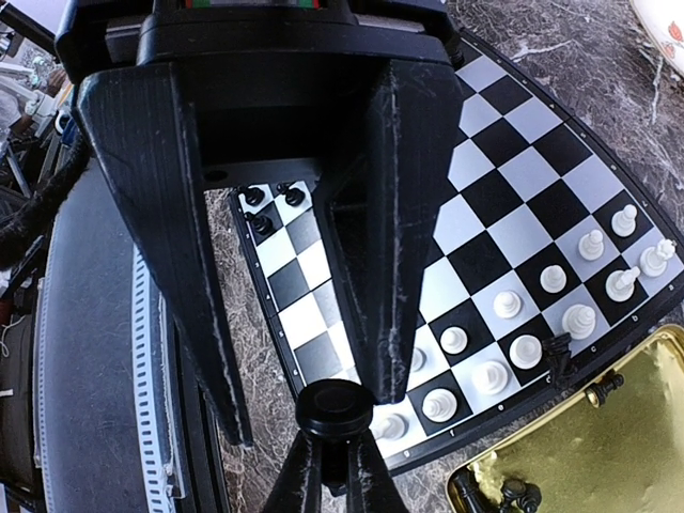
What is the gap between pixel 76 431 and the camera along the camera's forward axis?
39.9cm

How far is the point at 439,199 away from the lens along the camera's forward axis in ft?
0.25

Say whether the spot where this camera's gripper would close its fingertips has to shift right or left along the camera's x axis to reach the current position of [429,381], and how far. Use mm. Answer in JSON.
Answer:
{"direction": "right", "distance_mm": 58}

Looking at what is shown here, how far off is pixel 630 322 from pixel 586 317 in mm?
31

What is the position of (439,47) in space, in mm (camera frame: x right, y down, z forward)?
(25, -49, 73)

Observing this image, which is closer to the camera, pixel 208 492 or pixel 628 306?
pixel 628 306

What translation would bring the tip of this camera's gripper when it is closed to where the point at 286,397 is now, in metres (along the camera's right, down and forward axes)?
(-0.035, 0.056, 0.174)

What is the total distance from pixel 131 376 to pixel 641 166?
0.52 meters

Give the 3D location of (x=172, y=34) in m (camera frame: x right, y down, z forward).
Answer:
(-0.030, -0.041, 0.055)

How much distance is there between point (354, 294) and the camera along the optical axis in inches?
3.96

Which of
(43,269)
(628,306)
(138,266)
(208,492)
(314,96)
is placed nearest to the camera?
(314,96)

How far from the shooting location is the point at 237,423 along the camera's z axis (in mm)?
68

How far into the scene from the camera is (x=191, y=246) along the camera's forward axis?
0.197ft

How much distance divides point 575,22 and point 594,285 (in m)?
0.25

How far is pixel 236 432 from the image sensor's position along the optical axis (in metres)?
0.07

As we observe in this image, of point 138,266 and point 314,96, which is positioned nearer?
point 314,96

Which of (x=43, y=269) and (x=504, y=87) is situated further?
(x=43, y=269)

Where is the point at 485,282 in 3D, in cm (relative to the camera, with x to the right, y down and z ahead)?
(9.3, 1.5, 20.9)

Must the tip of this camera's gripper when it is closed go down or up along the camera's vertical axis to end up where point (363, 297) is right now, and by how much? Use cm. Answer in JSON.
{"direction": "up", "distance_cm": 4.1}

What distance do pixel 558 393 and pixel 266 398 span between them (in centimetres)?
21.2

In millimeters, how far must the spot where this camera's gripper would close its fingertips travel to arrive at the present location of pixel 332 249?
56

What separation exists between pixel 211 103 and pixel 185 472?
343 millimetres

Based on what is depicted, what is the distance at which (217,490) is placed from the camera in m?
0.27

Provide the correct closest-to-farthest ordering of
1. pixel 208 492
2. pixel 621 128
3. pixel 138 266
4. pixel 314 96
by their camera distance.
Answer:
1. pixel 314 96
2. pixel 621 128
3. pixel 208 492
4. pixel 138 266

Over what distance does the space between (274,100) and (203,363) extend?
5.8 centimetres

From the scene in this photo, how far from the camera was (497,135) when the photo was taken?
23.2cm

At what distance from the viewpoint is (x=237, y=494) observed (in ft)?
0.85
